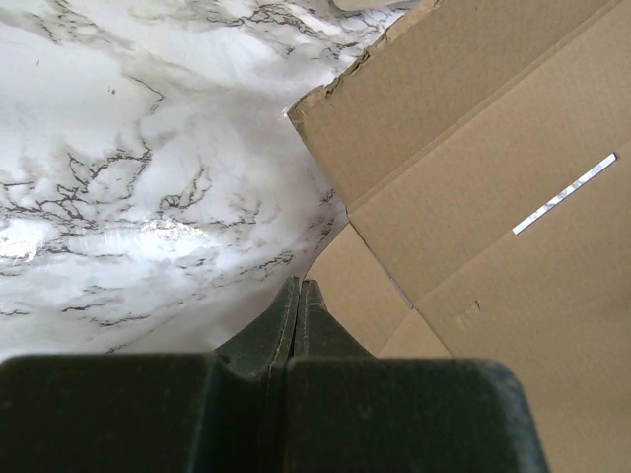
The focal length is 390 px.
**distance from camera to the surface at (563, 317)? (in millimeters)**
209 millimeters

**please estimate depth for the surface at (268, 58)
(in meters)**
0.208 meters

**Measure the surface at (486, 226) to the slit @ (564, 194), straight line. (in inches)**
1.6 inches

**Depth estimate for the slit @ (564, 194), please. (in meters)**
0.185 meters

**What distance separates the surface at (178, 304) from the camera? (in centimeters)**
16.3 centimeters

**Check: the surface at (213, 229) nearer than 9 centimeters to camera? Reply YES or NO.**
NO

